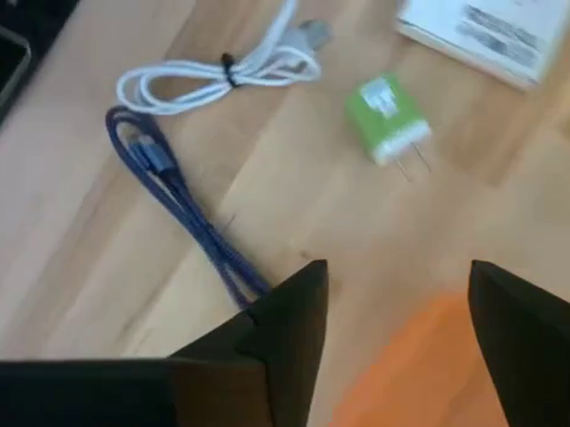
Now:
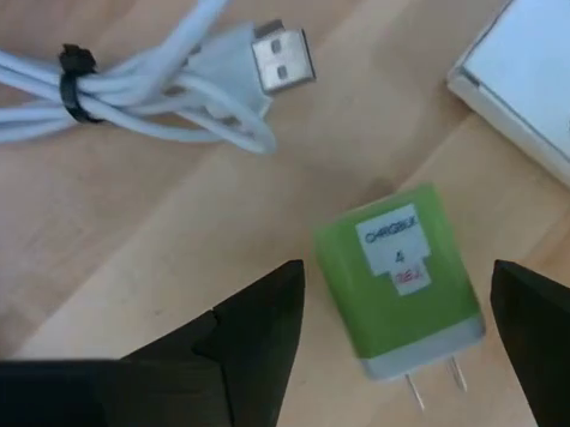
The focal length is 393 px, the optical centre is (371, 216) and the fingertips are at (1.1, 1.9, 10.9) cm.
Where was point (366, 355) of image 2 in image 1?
[369, 151]
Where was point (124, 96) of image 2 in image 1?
[251, 68]
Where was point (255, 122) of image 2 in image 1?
[311, 65]
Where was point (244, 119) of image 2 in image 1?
[306, 64]
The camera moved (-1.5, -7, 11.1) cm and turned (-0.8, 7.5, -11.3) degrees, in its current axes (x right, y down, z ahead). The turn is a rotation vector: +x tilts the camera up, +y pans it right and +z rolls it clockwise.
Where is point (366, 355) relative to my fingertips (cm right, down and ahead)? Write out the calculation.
Same point in image 1: (369, 151)
Lens distortion: small
Corrected for the turn = (369, 151) rotated by (0.8, -7.5, 11.3) degrees = (331, 141)
Parallax in y = 141 - 355 = -214 px
Pixels from centre = 141 - 216 = -75 px
Depth = (focal length * move down - pixels from centre * move ahead) / parallax = (393 * (-7) - (-75) * 11.1) / (-214) = (-2751 - (-832.5)) / (-214) = -1918.5 / (-214) = 9.0 cm
Right of the camera = (x - centre x) * depth / focal length = (366 - 371) * 9.0 / 393 = -0.1 cm
Down from the camera = (y - centre y) * depth / focal length = (355 - 216) * 9.0 / 393 = 3.2 cm
From the fingertips = (right, down, depth) - fingertips = (-0.1, 3.2, 9.0) - (1.1, 1.9, 10.9) = (-1.2, 1.3, -1.9) cm
Is that point where the fingertips would close? yes
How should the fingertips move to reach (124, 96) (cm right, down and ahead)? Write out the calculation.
Same point in image 1: (251, 68)
Lens distortion: small
Corrected for the turn = (251, 68) rotated by (0.8, -7.5, 11.3) degrees = (226, 28)
Parallax in x = 226 - 124 = 102 px
Pixels from centre = 226 - 371 = -145 px
Depth = (focal length * move right - pixels from centre * move ahead) / parallax = (393 * (-1.5) - (-145) * 11.1) / 102 = (-589.5 - (-1609.5)) / 102 = 1020 / 102 = 10.0 cm
Right of the camera = (x - centre x) * depth / focal length = (124 - 371) * 10.0 / 393 = -6.3 cm
Down from the camera = (y - centre y) * depth / focal length = (96 - 216) * 10.0 / 393 = -3.1 cm
From the fingertips = (right, down, depth) - fingertips = (-6.3, -3.1, 10.0) - (1.1, 1.9, 10.9) = (-7.4, -5.0, -0.9) cm
Is that point where the fingertips would close? no
